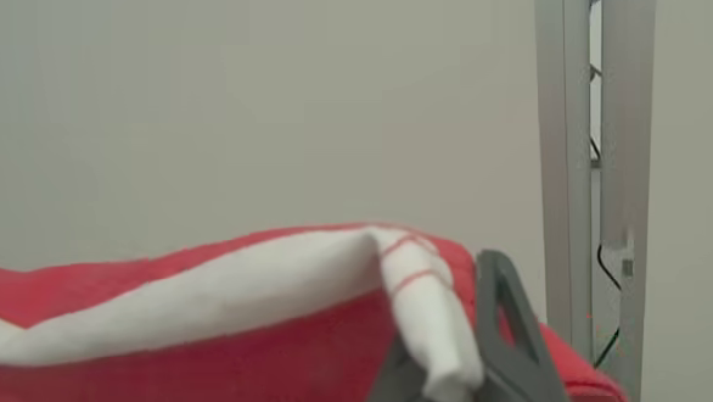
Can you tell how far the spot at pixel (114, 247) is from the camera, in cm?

around 62.7 cm

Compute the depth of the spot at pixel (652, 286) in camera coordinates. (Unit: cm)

around 41.4 cm

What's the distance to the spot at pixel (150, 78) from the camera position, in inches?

around 22.2 in

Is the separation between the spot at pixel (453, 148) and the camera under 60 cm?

yep

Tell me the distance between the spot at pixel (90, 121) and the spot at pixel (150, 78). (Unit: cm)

around 7.6 cm

